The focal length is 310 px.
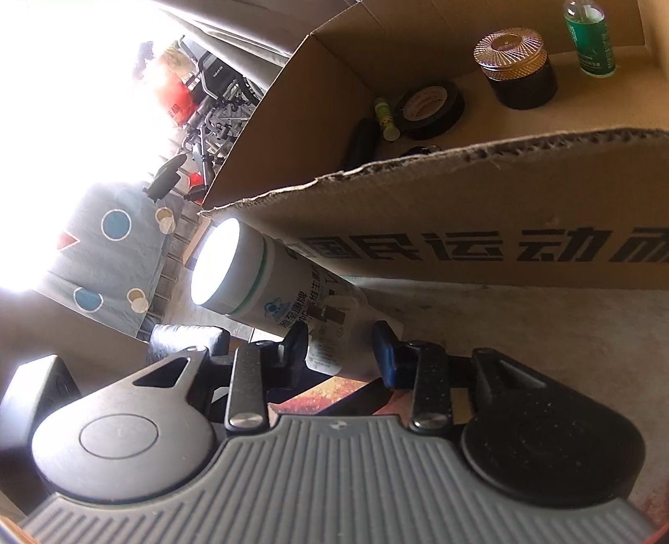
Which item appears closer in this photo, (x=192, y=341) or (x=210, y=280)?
(x=210, y=280)

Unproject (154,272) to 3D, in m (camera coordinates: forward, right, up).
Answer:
(2.007, -1.346, -0.121)

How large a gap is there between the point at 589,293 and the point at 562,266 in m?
0.039

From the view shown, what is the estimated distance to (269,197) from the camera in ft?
0.446

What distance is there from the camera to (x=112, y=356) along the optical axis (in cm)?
84.0

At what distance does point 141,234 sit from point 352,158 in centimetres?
218.2

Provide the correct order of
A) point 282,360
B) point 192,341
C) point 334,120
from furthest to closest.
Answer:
point 192,341, point 334,120, point 282,360

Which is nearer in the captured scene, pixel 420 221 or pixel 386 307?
pixel 420 221

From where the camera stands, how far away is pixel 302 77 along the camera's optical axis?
0.260 m

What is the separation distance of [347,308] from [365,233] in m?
0.036

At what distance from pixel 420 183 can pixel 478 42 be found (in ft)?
0.768

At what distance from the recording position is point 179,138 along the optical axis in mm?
1980

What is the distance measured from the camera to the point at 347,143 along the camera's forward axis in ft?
0.979

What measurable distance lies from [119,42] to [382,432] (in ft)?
8.301

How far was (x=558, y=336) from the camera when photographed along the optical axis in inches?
5.03

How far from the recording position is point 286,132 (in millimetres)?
250

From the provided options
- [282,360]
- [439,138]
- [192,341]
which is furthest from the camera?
[192,341]

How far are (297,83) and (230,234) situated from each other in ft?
0.579

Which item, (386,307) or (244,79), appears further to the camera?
(244,79)

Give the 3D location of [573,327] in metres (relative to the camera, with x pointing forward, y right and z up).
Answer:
(0.123, 0.120, -0.037)

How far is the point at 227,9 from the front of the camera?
883mm

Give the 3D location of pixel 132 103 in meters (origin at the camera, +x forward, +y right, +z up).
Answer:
(1.737, -1.520, 1.117)

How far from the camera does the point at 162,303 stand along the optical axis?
6.727 ft
